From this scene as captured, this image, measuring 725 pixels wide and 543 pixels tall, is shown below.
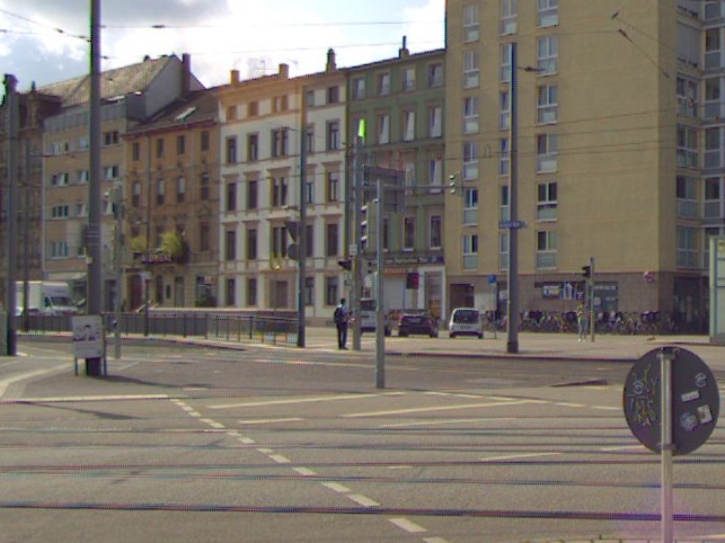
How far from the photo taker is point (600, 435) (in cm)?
1179

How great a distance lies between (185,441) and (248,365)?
12.8m

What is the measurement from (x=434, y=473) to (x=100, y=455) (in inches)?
127

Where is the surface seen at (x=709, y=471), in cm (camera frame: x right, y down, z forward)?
(301, 166, 929)

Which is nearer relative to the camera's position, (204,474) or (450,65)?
(204,474)

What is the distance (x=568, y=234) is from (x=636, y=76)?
31.0 ft

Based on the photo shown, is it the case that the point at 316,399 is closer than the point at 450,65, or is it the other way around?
the point at 316,399

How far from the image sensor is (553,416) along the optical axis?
13.8 meters

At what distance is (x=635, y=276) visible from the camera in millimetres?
59482

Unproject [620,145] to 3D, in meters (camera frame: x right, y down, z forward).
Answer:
(14.27, -6.71, 60.19)

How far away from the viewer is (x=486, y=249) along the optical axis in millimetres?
67185

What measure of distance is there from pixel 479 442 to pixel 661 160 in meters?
49.9

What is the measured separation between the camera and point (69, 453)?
10.7m

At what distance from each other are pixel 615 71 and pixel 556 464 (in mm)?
53839

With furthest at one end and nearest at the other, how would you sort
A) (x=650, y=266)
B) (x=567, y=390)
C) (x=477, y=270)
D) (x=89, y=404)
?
1. (x=477, y=270)
2. (x=650, y=266)
3. (x=567, y=390)
4. (x=89, y=404)

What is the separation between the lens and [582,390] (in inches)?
683

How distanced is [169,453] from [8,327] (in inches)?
980

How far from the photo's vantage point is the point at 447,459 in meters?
10.1

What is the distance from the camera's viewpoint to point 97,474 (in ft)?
30.5

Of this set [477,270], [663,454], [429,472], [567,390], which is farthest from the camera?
[477,270]

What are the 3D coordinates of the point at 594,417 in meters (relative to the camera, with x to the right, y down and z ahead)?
(2.86, 1.73, 13.41)

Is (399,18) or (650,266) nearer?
(399,18)

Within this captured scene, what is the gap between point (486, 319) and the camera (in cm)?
5431
